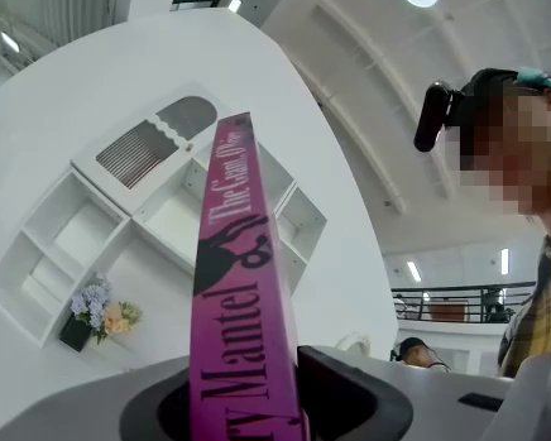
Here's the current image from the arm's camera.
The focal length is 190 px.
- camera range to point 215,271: 8.7 cm
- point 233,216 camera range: 10.5 cm
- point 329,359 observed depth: 7.1 cm
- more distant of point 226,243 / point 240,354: point 226,243
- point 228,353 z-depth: 6.3 cm
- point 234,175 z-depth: 12.2 cm
